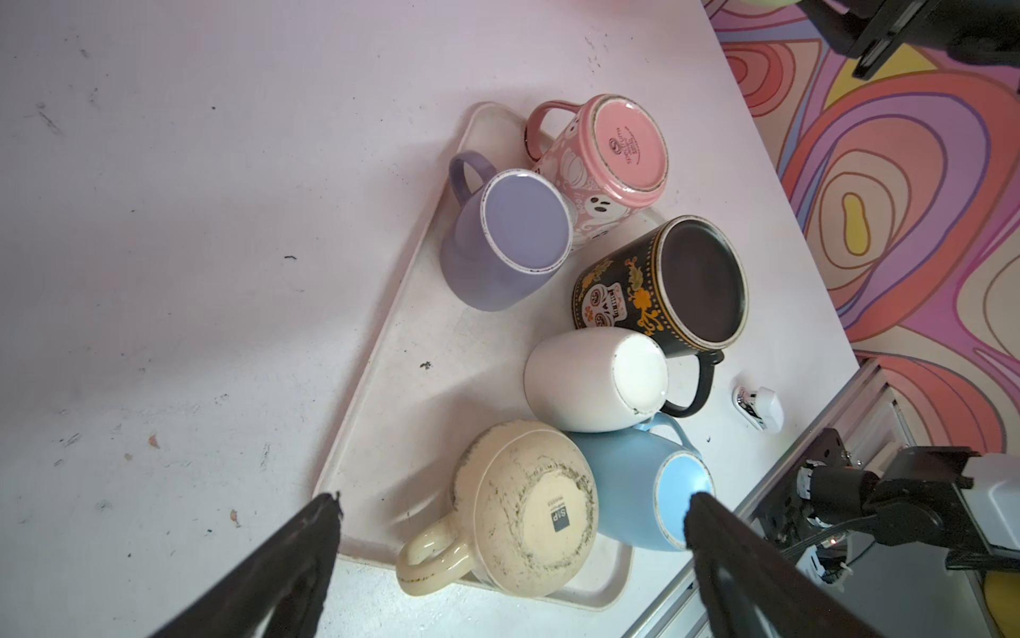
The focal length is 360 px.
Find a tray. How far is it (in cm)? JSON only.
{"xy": [441, 384], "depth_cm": 28.8}
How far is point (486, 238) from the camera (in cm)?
23.4
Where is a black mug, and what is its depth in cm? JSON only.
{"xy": [667, 288], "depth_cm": 26.1}
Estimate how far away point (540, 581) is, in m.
0.207
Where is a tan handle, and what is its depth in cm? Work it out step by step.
Pixel: (426, 574)
Edge pixels: (397, 577), (464, 540)
Apparent span = sqrt((464 - 397)**2 + (577 - 540)**2) = 77 px
Real span ~ 4.3 cm
Distance from the camera = focal length * real span / apparent span = 360 * 4.3 / 77 = 20.1 cm
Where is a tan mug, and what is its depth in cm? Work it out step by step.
Pixel: (518, 528)
Edge pixels: (451, 491), (577, 572)
Apparent span = sqrt((577 - 451)**2 + (572 - 491)**2) = 150 px
Real span ~ 8.8 cm
Distance from the camera = focal length * real span / apparent span = 360 * 8.8 / 150 = 21.1 cm
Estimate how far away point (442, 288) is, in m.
0.305
